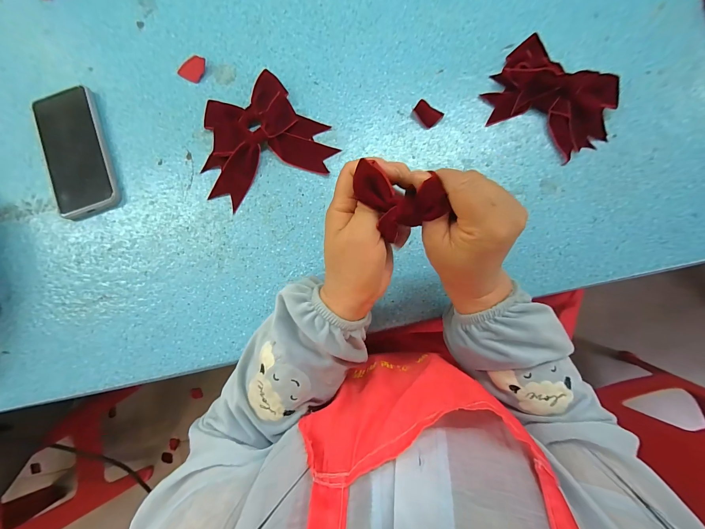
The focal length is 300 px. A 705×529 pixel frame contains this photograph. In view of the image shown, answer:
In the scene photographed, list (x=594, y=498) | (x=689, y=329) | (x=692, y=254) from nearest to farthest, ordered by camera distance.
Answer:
(x=594, y=498) → (x=692, y=254) → (x=689, y=329)

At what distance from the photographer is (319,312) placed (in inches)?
10.10

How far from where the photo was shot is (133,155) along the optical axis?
1.271 ft

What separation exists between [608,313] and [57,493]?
2063mm

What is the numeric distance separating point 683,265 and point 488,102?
0.290m

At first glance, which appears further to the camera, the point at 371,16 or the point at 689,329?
the point at 689,329

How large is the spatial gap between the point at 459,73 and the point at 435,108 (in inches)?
2.33

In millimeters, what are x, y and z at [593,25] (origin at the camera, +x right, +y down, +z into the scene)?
(302, -299, 377)

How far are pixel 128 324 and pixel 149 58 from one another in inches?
13.79

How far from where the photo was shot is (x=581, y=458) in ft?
0.794

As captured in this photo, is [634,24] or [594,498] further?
[634,24]

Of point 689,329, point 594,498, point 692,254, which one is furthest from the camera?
point 689,329

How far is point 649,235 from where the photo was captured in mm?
351

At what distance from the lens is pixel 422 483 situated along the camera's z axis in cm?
19.8

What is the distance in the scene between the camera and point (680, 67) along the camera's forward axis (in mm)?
365

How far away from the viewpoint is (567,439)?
258mm

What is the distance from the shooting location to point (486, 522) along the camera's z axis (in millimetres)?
183

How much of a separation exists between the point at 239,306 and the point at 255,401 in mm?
128

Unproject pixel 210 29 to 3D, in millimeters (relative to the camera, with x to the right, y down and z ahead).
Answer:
(-189, -312, 399)

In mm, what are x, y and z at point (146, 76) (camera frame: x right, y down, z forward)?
(-275, -251, 400)

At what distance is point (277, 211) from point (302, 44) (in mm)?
226

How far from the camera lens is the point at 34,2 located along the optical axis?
411 mm

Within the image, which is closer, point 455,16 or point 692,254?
point 692,254
